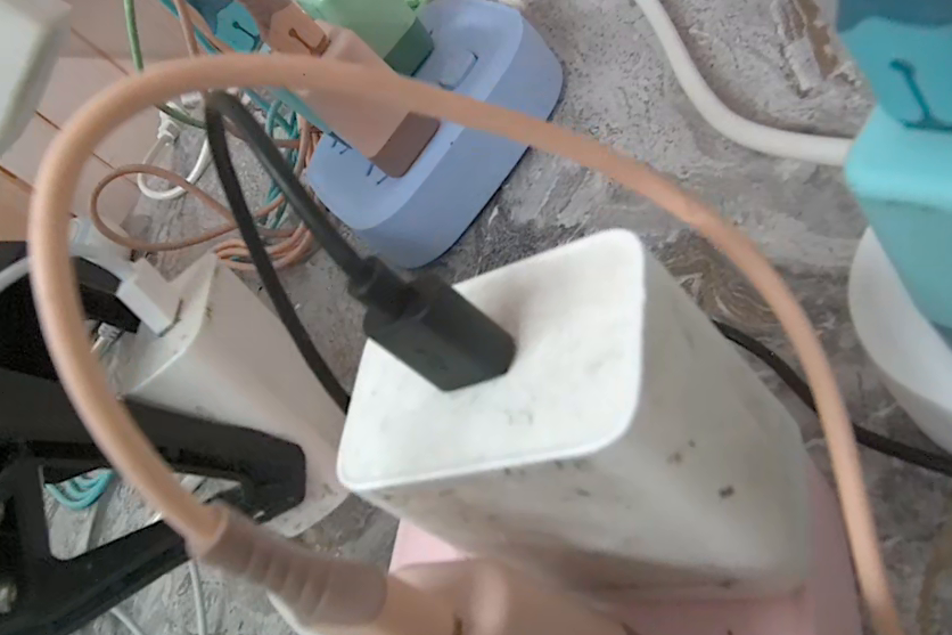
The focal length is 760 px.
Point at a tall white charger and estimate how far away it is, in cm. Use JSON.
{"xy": [610, 470], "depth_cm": 9.4}
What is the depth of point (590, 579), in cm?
12.5
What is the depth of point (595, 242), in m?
0.106
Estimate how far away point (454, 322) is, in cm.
10.2
